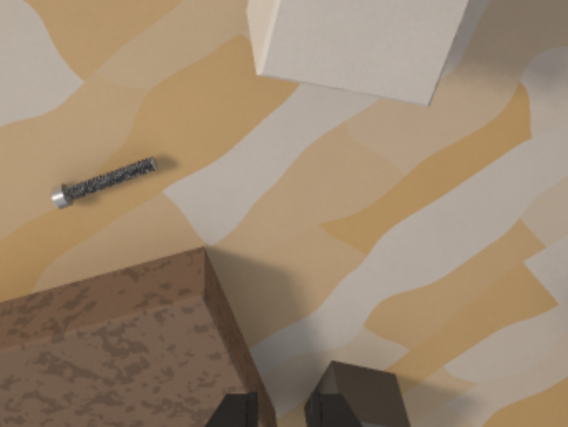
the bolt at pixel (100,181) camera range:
19.5 cm.
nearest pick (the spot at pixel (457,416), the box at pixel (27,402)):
The box at pixel (27,402).
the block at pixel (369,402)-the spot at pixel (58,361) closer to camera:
The spot at pixel (58,361).
